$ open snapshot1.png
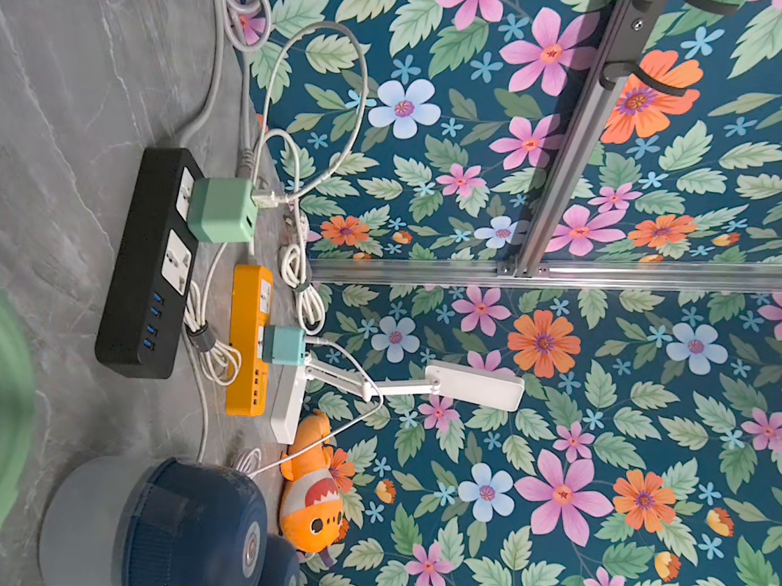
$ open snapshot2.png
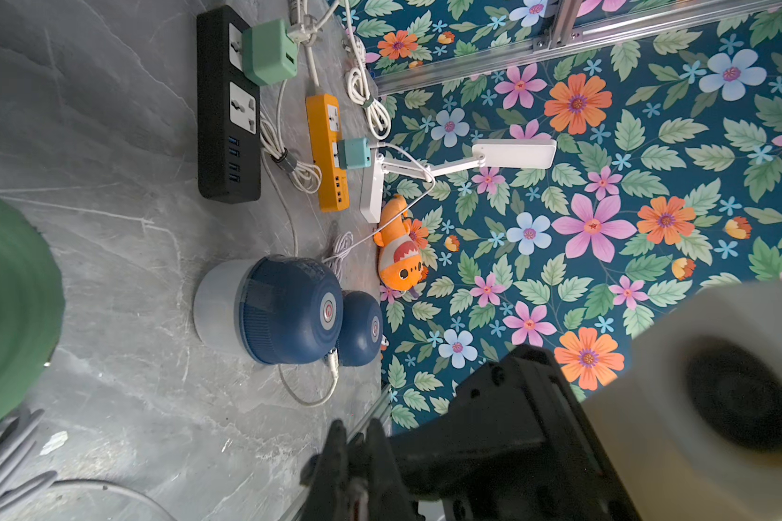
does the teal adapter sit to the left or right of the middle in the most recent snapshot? left
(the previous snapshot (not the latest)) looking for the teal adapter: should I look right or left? left
